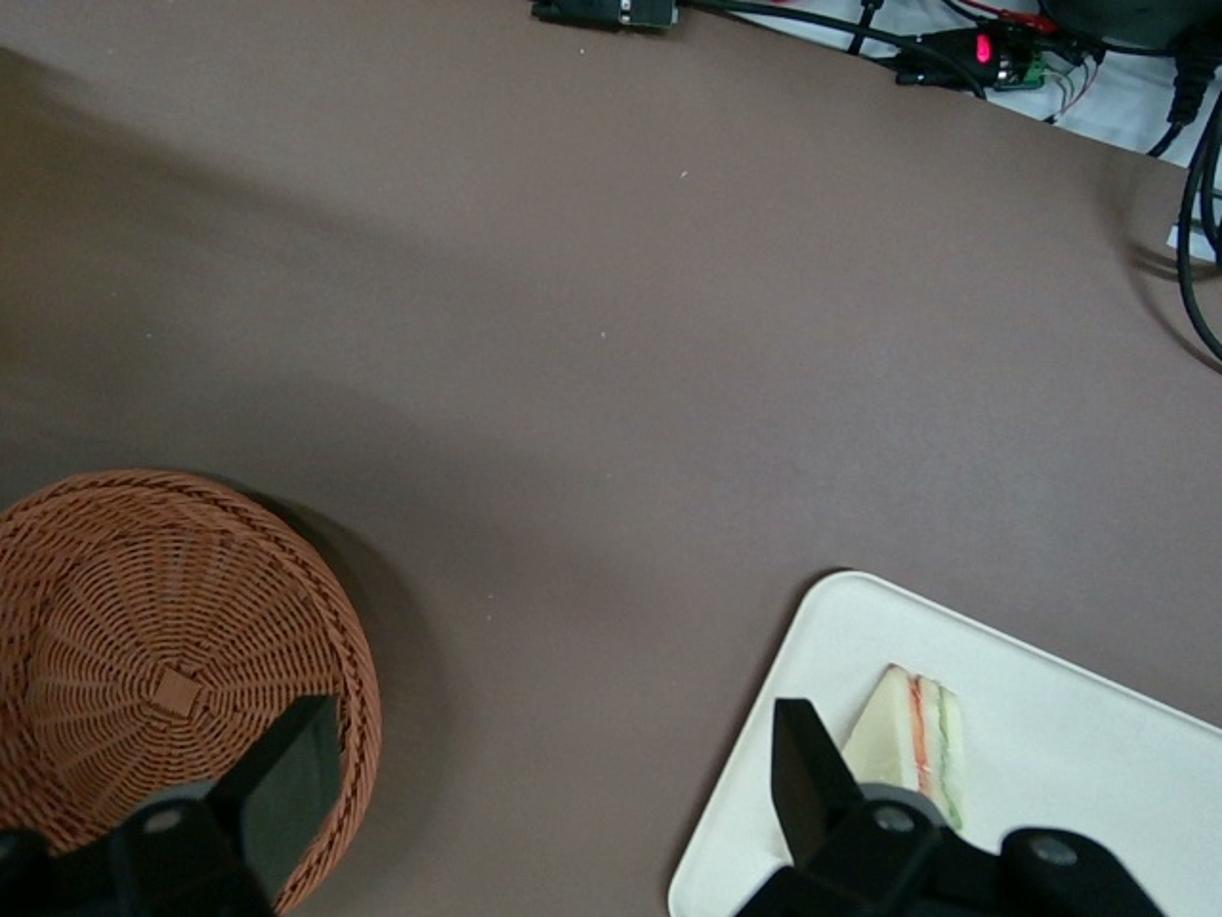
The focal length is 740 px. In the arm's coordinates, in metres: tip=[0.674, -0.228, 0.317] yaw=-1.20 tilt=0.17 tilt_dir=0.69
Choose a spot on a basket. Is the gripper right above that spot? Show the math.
Basket: at (153, 660)
Where the gripper would land: (620, 545)
Error right in the image ≈ -0.301 m
Error up in the image ≈ -0.071 m
Image right, in the arm's axes = (cos(yaw), sin(yaw)) = (cos(-1.20), sin(-1.20)) = (0.362, -0.932)
Image up, in the arm's axes = (-sin(yaw), cos(yaw)) = (0.932, 0.362)
Move = error right · image right + error up · image up = -0.301 · (0.362, -0.932) + (-0.071) · (0.932, 0.362) = (-0.175, 0.255) m
New position = tip + move = (0.674, -0.228) + (-0.175, 0.255) = (0.499, 0.027) m
Length of the move = √((-0.175)² + 0.255²) = 0.309 m
Lined up (within 0.02 m)? 0.309 ≥ 0.02, so no
